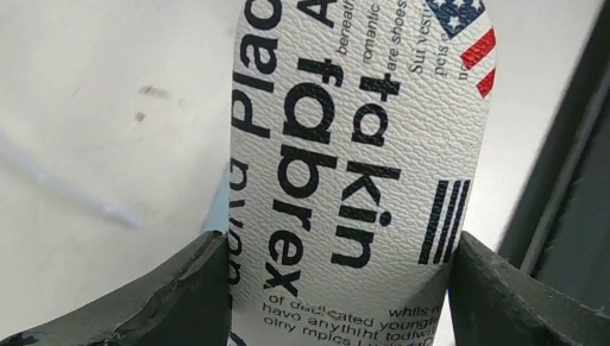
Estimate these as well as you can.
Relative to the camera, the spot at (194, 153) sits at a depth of 29.9 centimeters.
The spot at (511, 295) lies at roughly 9.1 centimeters from the camera.
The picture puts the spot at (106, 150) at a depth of 29.1 centimeters.
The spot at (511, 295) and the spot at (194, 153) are 23.3 centimeters apart.
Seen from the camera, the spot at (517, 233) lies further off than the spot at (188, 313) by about 23.1 centimeters.
